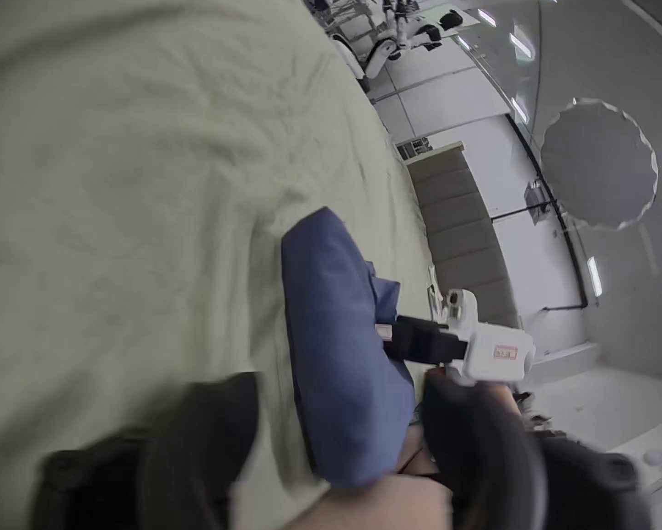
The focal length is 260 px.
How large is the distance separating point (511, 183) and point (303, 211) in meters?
8.12

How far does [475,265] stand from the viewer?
43.80 inches

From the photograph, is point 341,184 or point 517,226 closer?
point 341,184

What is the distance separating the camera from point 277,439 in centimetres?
13.4

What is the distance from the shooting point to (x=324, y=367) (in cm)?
15.2

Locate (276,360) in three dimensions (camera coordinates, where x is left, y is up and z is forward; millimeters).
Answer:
(35, -60, 155)

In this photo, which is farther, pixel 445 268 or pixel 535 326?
pixel 535 326

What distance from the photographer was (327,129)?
1.209 feet

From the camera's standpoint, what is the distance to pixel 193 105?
0.453 ft

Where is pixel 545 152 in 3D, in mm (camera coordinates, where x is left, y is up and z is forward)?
(-1388, 737, 1197)

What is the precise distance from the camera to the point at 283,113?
0.25 metres

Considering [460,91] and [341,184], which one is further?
[460,91]

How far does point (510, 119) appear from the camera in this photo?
626.2 cm

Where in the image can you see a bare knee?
[377, 513]

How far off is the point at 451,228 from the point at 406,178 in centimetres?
34.0

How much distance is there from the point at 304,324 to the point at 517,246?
7.72 metres

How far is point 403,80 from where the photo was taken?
10.098ft

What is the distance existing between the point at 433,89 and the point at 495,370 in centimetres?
374.0
